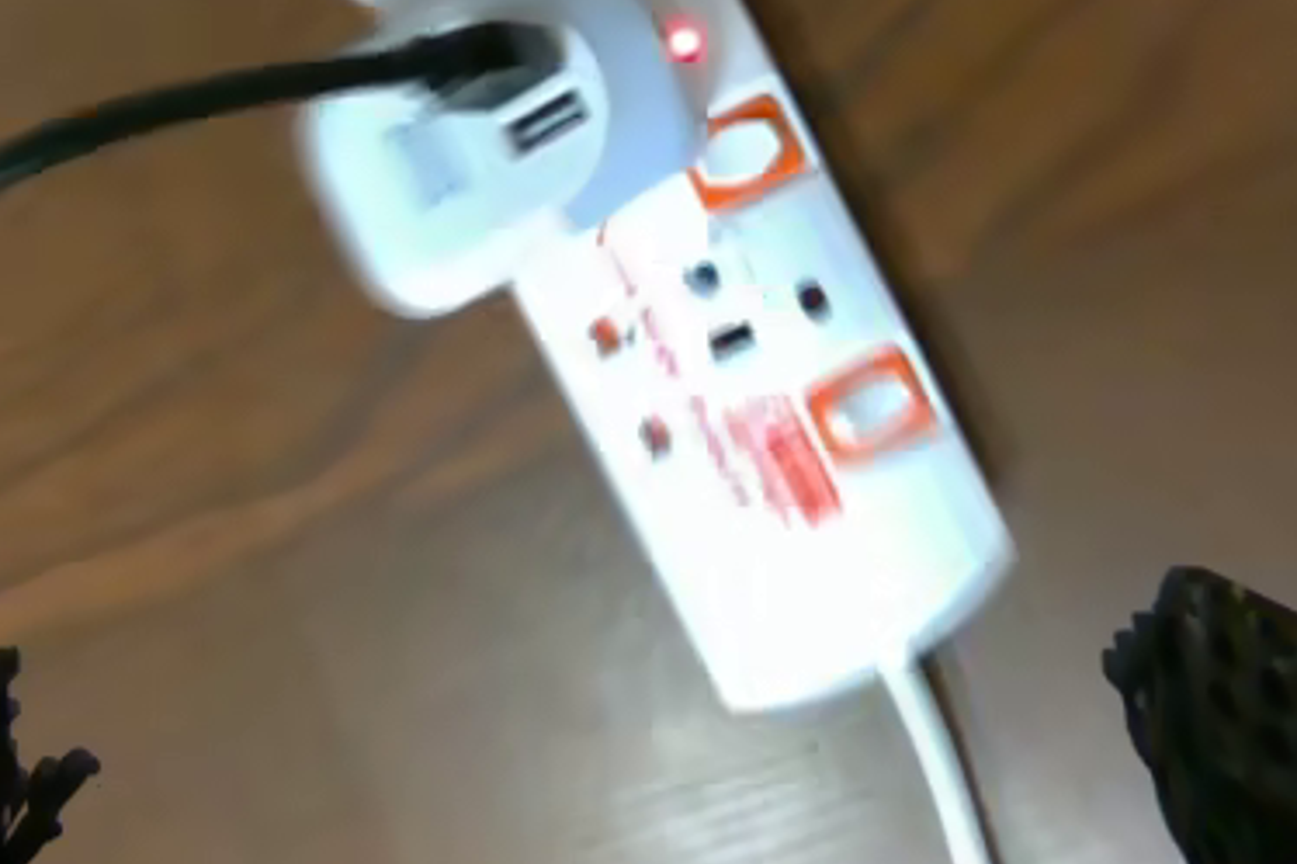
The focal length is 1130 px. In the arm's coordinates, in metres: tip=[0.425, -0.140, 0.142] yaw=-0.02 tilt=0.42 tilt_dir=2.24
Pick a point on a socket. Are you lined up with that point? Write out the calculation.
Socket: pixel (768, 383)
Spot straight below the gripper: (717, 406)
Error right in the image ≈ 0.009 m
Error up in the image ≈ 0.005 m
Image right, in the arm's axes = (cos(yaw), sin(yaw)) = (cos(-0.02), sin(-0.02)) = (1.000, -0.020)
Image up, in the arm's axes = (-sin(yaw), cos(yaw)) = (0.020, 1.000)
Move = error right × image right + error up × image up = 0.009 × (1.000, -0.020) + 0.005 × (0.020, 1.000) = (0.009, 0.005) m
New position = tip + move = (0.425, -0.140) + (0.009, 0.005) = (0.434, -0.135) m
Length of the move = √(0.009² + 0.005²) = 0.010 m
Lined up (within 0.02 m)? 0.010 < 0.02, so yes
